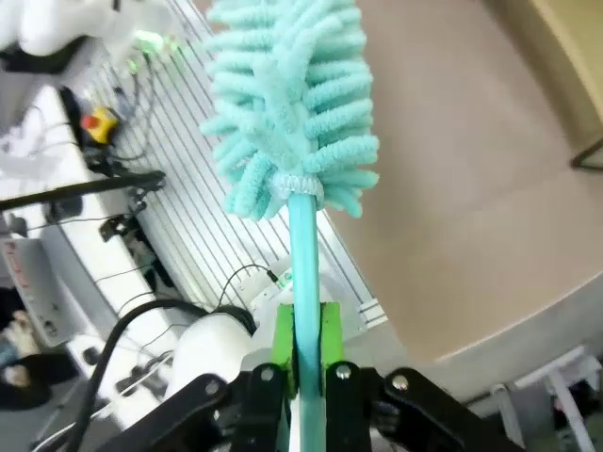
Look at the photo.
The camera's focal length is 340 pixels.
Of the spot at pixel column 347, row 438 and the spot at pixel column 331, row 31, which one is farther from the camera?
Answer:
the spot at pixel column 331, row 31
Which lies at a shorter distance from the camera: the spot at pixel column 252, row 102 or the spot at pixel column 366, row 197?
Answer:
the spot at pixel column 252, row 102
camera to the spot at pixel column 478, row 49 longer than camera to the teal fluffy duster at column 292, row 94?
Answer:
yes
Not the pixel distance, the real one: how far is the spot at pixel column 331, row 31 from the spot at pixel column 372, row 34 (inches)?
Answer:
about 18 inches
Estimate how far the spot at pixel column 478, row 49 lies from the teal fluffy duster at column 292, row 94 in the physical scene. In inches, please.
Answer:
about 19 inches
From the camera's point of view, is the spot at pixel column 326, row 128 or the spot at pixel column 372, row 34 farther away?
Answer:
the spot at pixel column 372, row 34
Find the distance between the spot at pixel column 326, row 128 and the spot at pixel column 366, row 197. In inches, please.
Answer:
about 18 inches
